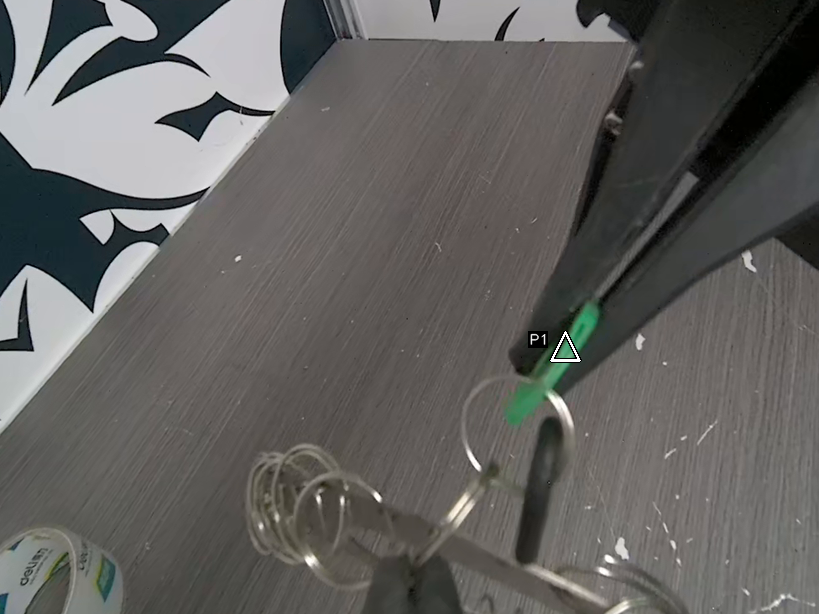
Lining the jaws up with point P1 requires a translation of 0.030 m right and 0.030 m up.
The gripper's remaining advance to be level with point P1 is 0.025 m.
